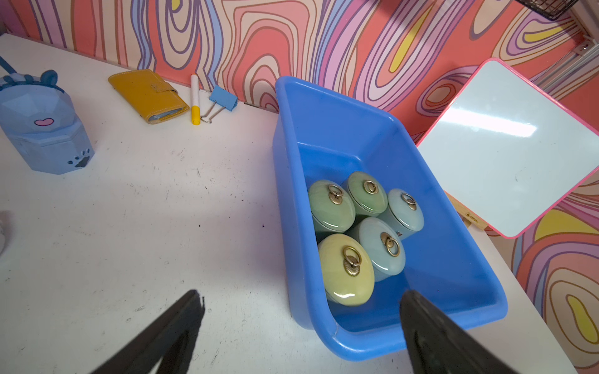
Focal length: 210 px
what depth is the marker seen at <193, 97> at
41.3cm

So how far is the point at <535, 180> from the blue basket seen at <340, 130>?
48.2cm

Compute the depth of the blue basket seen at <340, 130> in camera coordinates.
47.9cm

At what distance from the camera does the blue binder clip seen at <223, 98> appear?
44.5cm

Is the point at <307, 94> nearer the camera than the point at <305, 278>, or is it the reverse?
The point at <305, 278>

Give me the depth of the point at <84, 136>.
25.8cm

